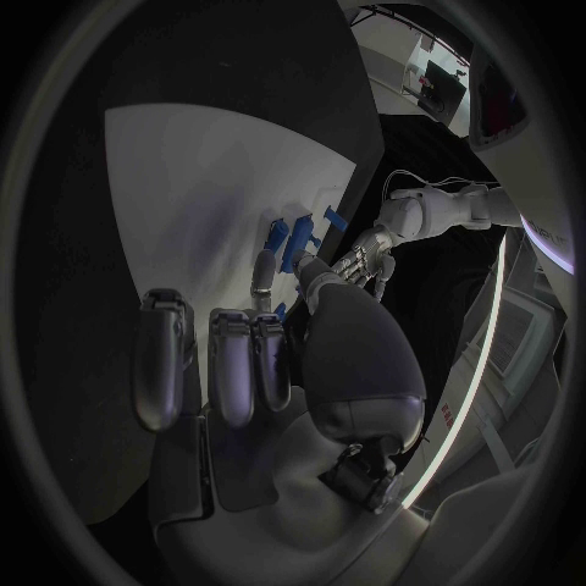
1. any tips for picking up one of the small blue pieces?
Pinch it gently between thumb and fingertip.
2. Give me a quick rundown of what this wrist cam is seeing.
A dark robotic hand fills the foreground, reaching over a white flat surface with several blue pieces on it. Another robot arm with a pale, jointed hand reaches in from the right. The surroundings are mostly dark, and the view is wide-angle with a round, shadowed border.
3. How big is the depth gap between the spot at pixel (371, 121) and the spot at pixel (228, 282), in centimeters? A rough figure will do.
8
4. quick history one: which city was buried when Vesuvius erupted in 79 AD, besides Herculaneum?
Pompeii was buried by the eruption of Vesuvius in 79 AD.
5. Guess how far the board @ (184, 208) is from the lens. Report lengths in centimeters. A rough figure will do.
9
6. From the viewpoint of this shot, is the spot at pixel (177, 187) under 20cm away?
Yes
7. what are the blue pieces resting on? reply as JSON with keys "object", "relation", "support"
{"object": "blue pieces", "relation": "on", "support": "white flat surface"}
